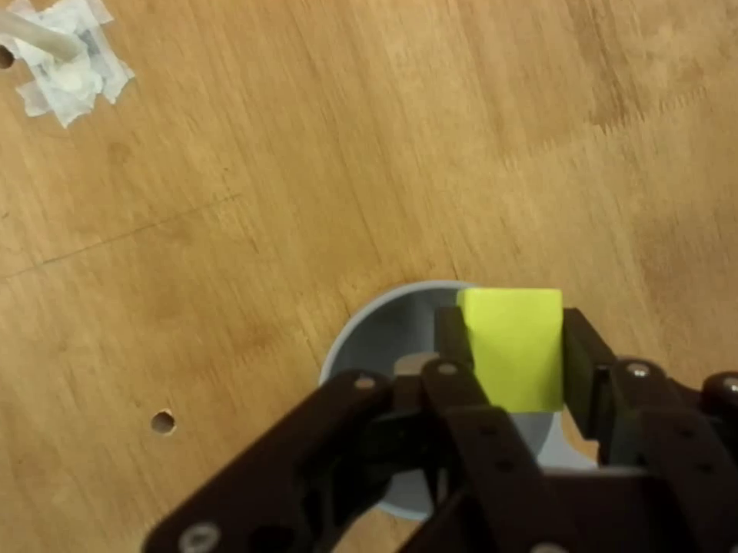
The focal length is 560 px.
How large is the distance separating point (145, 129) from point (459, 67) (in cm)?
13.3

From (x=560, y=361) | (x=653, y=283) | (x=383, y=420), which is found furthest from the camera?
(x=653, y=283)

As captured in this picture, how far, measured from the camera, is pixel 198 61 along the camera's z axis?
235 millimetres

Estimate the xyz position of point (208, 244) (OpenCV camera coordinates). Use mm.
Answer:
(-67, -13, 242)

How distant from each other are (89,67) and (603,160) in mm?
219

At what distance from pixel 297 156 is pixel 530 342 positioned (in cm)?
13.7

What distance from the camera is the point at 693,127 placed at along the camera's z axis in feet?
0.822

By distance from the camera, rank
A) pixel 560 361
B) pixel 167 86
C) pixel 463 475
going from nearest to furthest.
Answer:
pixel 463 475, pixel 560 361, pixel 167 86

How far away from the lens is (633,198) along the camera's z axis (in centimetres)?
25.2

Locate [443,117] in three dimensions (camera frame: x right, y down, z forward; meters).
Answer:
(0.033, -0.069, 0.243)

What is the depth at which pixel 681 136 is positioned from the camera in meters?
0.251

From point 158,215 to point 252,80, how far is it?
6.8 cm

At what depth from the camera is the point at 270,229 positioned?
0.798ft

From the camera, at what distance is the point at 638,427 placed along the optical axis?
9.8 centimetres

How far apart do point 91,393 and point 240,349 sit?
6.3 cm

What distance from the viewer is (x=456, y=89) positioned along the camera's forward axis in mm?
242

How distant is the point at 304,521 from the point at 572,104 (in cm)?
22.1

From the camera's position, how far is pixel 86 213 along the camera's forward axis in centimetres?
23.8

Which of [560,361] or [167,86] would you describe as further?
[167,86]

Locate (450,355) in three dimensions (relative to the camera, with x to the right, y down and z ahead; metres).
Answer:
(0.020, 0.019, 0.135)

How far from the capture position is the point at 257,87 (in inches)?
9.35

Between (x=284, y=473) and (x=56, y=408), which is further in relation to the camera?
(x=56, y=408)
